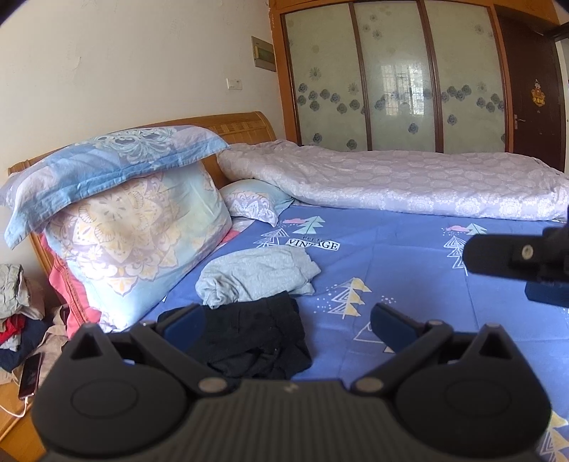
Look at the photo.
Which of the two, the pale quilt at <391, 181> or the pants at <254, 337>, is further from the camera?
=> The pale quilt
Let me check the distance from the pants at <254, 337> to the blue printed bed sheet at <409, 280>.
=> Roughly 38.6 cm
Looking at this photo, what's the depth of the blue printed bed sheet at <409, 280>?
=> Roughly 57.7 cm
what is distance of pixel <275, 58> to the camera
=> Roughly 193.1 cm
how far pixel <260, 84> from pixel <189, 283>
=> Roughly 178.9 cm
